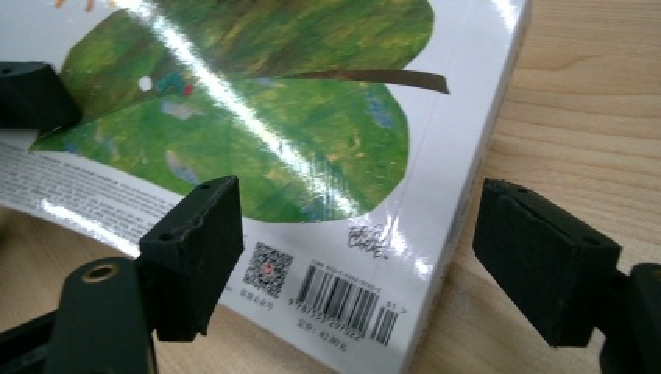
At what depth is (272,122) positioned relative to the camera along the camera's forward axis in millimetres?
123

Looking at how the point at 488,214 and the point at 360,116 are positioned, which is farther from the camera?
the point at 360,116

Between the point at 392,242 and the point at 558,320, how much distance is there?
0.049 m

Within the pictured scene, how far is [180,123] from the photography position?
0.130 metres

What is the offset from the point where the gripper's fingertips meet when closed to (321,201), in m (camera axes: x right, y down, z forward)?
(-0.011, -0.002, -0.008)

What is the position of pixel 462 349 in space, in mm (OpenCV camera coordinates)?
(41, 50, 104)

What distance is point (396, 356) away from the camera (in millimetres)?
96

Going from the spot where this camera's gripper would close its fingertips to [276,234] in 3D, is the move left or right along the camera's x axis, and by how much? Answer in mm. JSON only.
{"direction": "left", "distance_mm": 27}

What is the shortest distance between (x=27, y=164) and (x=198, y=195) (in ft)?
0.361

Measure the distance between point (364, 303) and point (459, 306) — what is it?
34 millimetres

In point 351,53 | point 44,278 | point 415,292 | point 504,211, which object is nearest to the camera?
point 504,211

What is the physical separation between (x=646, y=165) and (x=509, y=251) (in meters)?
0.082

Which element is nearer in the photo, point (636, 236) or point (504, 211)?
point (504, 211)

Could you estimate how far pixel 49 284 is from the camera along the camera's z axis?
0.586ft

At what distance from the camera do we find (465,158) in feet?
0.331

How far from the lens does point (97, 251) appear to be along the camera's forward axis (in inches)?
7.15

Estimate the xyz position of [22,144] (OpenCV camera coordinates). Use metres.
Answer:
(-0.126, -0.018, 0.138)

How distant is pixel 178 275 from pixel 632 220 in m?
0.134

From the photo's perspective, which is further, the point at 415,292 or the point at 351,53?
the point at 351,53

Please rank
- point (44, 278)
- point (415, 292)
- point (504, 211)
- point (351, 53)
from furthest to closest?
1. point (44, 278)
2. point (351, 53)
3. point (415, 292)
4. point (504, 211)

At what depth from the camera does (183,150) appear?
0.127 m

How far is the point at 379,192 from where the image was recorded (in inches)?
3.89

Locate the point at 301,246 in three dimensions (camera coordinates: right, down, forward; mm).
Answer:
(-9, 20, 111)

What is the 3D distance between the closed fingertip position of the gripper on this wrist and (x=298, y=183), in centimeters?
2.1

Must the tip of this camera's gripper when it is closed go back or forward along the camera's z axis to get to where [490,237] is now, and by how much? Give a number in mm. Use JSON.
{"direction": "back", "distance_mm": 28}

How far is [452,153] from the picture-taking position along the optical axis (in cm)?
10.5

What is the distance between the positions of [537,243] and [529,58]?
130 millimetres
